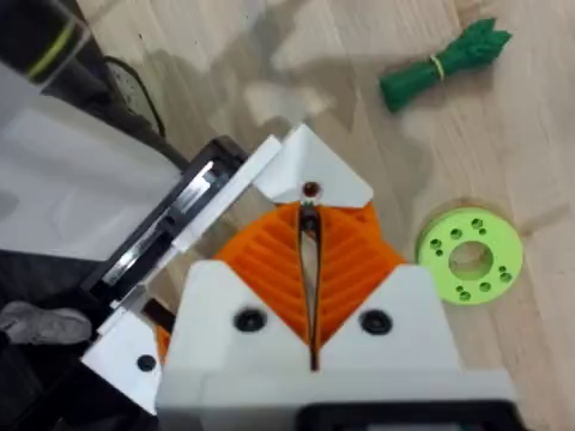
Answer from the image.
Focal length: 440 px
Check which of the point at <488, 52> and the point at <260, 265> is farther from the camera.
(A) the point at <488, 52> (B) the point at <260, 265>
A
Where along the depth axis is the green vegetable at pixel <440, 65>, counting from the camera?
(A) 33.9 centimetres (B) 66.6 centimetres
A
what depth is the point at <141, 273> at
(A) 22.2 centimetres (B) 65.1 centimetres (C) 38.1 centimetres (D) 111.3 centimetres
A
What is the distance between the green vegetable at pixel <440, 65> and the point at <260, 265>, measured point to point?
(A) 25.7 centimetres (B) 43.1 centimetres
A
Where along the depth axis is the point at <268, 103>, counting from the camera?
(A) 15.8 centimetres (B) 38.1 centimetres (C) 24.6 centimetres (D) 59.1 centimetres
B
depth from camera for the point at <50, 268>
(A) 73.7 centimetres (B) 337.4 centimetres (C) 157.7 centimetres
C
